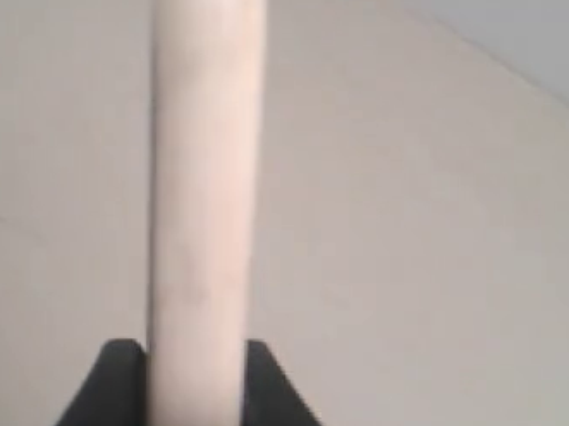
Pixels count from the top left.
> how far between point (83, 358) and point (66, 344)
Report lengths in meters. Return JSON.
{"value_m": 0.012}
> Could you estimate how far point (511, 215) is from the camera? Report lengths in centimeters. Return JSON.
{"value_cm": 48.5}
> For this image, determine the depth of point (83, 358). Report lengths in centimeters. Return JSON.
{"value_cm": 38.8}
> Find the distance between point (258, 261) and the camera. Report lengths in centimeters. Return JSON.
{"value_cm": 44.3}
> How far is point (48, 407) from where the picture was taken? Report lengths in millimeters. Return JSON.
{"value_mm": 367}
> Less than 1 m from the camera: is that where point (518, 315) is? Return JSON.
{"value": true}
